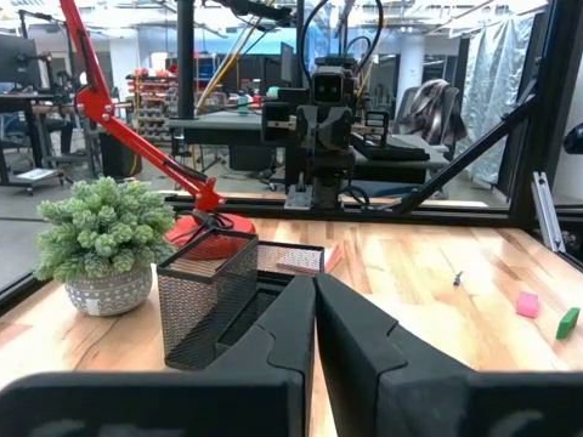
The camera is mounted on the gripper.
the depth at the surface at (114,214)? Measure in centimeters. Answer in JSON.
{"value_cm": 38.9}
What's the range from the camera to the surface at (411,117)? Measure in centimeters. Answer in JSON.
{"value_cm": 274.5}
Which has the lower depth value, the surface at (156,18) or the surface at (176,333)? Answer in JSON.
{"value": "surface at (176,333)"}
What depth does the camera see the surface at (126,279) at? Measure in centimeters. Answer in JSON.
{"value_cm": 40.7}
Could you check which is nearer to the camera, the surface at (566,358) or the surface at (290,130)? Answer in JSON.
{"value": "surface at (566,358)"}
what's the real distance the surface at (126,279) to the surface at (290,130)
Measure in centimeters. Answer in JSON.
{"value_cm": 34.8}
